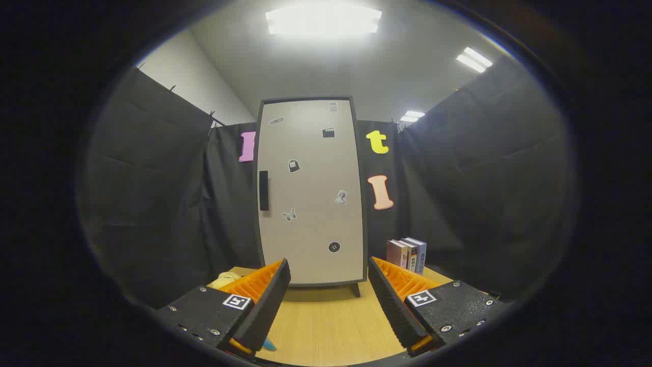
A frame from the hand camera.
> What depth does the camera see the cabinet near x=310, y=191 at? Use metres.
0.511 m
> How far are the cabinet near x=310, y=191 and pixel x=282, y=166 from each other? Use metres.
0.129 m
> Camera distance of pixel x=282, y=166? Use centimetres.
51.4 cm
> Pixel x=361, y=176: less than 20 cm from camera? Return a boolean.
False
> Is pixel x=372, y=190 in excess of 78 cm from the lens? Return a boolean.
True
